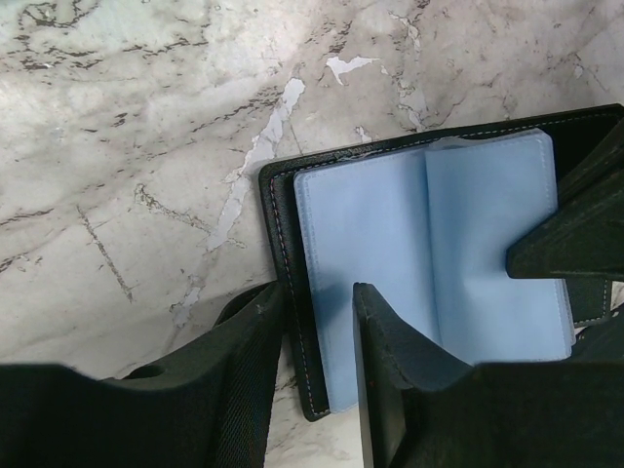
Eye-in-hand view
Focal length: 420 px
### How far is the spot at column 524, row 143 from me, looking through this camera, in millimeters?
131 millimeters

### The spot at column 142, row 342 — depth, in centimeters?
13.8 centimeters

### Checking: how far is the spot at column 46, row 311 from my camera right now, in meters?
0.125 meters

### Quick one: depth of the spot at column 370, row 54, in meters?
0.150 meters

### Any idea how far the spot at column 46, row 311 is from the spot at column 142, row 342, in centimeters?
2.9 centimeters

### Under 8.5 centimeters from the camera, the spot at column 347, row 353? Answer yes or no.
No

